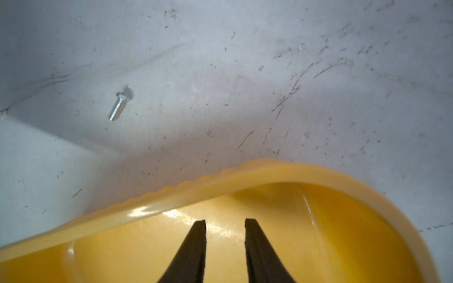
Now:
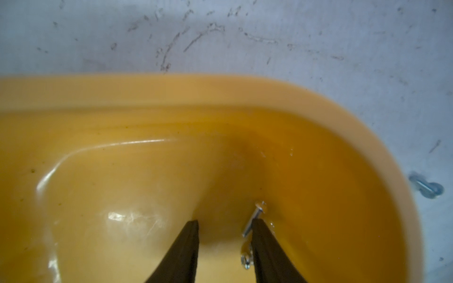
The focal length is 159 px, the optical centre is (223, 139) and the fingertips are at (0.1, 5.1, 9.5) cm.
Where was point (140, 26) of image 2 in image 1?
[284, 55]
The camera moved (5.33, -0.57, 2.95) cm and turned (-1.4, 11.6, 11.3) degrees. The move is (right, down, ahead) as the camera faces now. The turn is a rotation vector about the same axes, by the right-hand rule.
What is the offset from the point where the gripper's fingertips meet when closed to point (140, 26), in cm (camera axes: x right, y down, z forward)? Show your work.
Match in image 1: (284, 55)
Lens distortion: small
Corrected for the turn = (284, 55) rotated by (1.4, -11.6, -11.3) degrees = (233, 47)
Parallax in x = 233 - 140 = 93 px
Pixels from centre = 233 - 223 = 10 px
Depth = (focal length * move right - pixels from centre * move ahead) / parallax = (159 * 5.33 - 10 * 2.95) / 93 = (847.47 - 29.5) / 93 = 817.97 / 93 = 8.8 cm
Right of the camera: about -4.6 cm
Down from the camera: about -5.8 cm
From the fingertips = (right, down, depth) - fingertips = (-4.6, -5.8, 8.8) - (0.1, 5.1, 9.5) = (-4.7, -10.9, -0.7) cm
Between the fingers? no
